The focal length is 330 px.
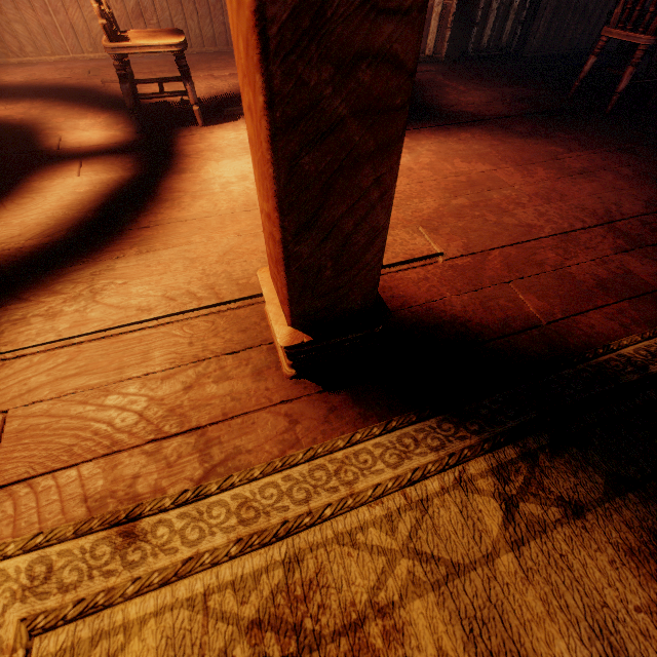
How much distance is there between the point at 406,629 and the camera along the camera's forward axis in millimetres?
718

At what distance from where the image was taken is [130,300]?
4.48 ft

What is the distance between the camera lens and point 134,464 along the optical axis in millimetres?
962

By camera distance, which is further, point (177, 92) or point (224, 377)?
point (177, 92)

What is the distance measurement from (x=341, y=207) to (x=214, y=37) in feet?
16.6

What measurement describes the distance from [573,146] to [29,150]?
3956mm

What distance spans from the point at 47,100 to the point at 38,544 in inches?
152

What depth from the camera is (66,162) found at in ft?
7.20

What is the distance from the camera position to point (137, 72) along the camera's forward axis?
11.6ft

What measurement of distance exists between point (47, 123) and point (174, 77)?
1.07 metres

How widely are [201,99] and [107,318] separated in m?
2.76

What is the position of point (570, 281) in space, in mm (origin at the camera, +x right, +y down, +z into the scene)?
(1104, -213, 1500)

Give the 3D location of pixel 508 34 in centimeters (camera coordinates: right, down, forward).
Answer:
(225, -367, 410)

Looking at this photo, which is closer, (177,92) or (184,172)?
(184,172)

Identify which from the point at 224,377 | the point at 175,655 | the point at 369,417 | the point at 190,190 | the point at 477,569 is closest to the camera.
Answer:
the point at 175,655

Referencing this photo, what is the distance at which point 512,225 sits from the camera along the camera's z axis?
1788mm

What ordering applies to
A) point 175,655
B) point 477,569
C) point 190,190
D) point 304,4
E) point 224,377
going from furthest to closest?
point 190,190
point 224,377
point 477,569
point 175,655
point 304,4

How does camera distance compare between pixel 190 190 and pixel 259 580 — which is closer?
pixel 259 580

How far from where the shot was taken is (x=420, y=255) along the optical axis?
5.13ft

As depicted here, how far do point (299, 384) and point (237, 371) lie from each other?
0.75ft

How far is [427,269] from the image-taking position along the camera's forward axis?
60.7 inches

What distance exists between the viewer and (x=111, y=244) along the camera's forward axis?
1.63 metres

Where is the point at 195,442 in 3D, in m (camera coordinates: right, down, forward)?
(-0.41, 0.35, 1.00)
